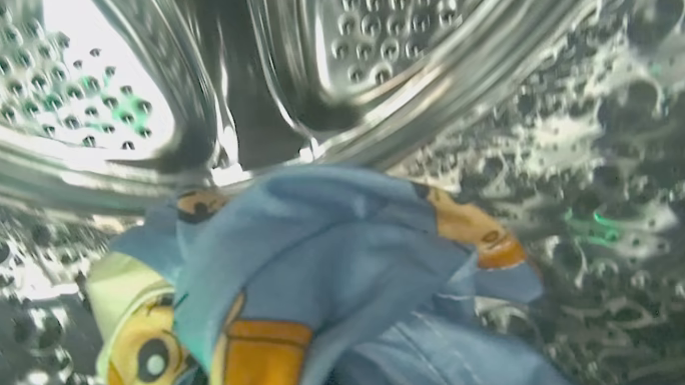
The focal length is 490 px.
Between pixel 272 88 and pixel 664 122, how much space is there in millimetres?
201

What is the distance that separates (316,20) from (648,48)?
0.547 feet

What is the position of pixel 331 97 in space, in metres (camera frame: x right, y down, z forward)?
(-0.008, -0.061, 0.336)

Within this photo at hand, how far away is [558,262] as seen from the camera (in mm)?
234

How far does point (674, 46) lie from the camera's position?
24.5cm

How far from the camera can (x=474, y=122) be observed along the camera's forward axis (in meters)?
0.32

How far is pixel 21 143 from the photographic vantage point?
296 millimetres

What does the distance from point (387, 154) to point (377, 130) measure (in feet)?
0.06

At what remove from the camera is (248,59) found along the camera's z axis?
30.6 centimetres

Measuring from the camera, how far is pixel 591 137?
0.26 m

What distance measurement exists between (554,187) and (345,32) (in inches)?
5.97

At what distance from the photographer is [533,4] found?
32.1cm

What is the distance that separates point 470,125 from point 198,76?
16.6 cm

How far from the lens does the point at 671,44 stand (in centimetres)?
24.6

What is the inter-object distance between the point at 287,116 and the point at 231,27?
0.217 ft

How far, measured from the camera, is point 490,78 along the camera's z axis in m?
0.33

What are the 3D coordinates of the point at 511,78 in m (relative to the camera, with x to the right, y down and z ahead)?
(0.094, -0.064, 0.312)

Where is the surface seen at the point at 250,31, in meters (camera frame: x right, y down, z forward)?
(-0.054, -0.094, 0.298)
